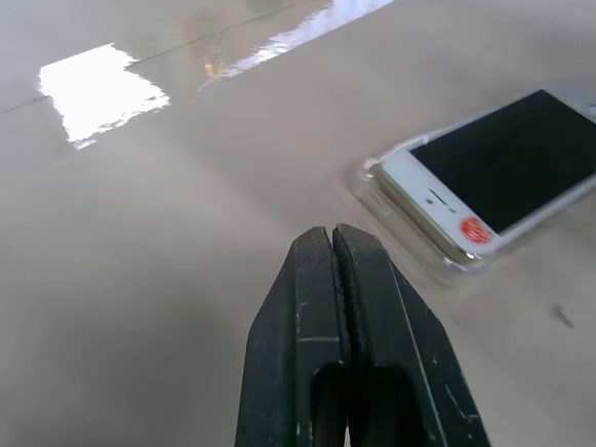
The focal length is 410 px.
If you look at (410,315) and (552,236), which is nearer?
(410,315)

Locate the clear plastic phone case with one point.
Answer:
[403,215]

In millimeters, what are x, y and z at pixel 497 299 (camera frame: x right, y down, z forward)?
(69, 27, 139)

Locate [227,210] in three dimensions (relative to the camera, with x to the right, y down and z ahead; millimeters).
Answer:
(-26, -5, 150)

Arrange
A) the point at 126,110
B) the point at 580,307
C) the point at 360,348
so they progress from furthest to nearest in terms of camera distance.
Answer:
the point at 126,110
the point at 580,307
the point at 360,348

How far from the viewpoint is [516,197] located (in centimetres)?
15.8

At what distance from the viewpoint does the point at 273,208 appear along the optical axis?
154 mm

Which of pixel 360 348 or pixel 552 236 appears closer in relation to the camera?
pixel 360 348

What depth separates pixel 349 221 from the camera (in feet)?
0.508

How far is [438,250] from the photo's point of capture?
5.88 inches

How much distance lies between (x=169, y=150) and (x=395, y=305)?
0.130 meters

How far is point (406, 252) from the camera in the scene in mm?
149

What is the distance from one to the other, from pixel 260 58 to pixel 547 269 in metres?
0.166

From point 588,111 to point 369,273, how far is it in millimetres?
187

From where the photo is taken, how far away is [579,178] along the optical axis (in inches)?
6.56

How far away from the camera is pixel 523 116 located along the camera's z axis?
0.187 meters

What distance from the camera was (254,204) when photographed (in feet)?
0.505

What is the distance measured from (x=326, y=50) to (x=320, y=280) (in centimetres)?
18.3
